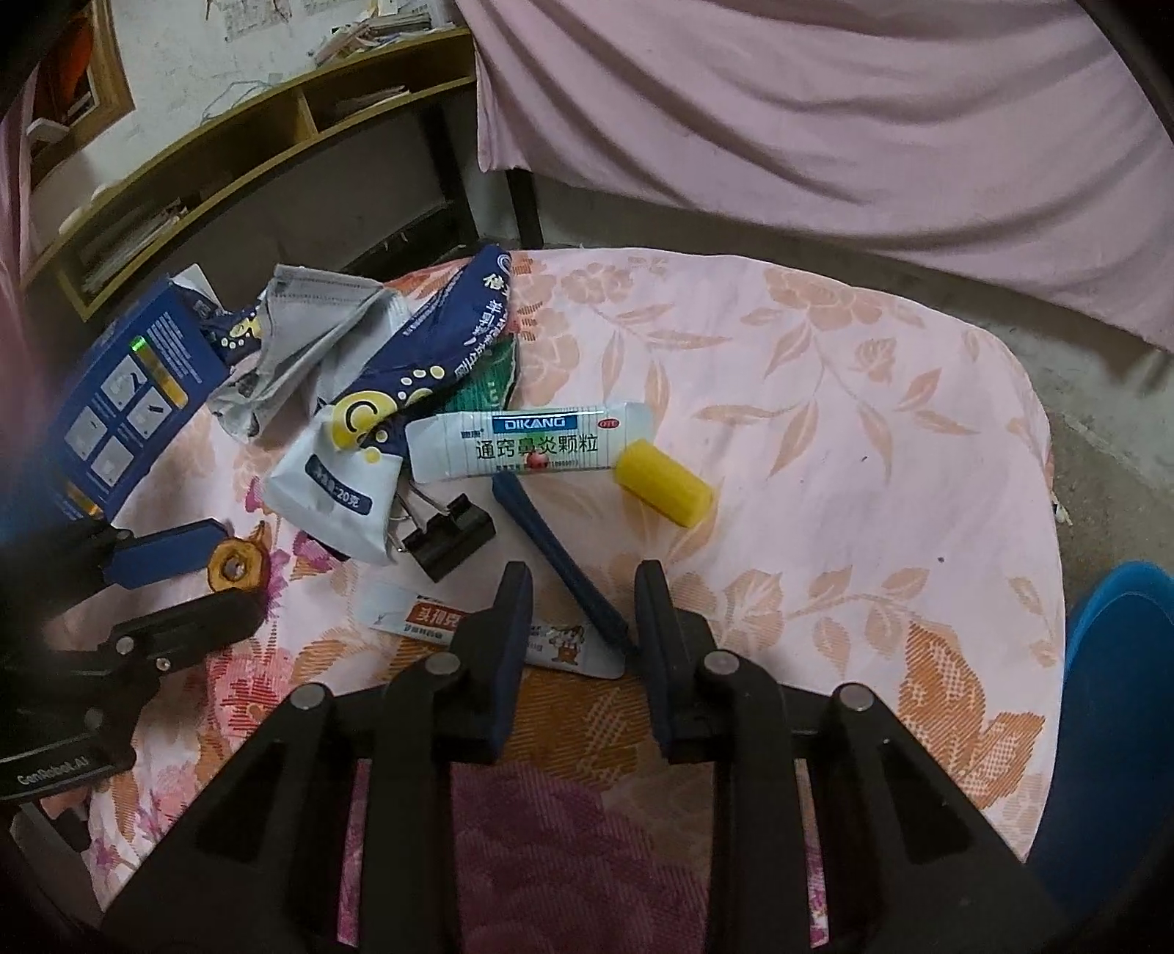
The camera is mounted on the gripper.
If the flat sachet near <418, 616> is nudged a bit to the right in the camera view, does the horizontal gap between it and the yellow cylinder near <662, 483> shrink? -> yes
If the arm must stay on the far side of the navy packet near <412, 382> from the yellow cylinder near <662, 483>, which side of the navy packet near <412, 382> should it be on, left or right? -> left
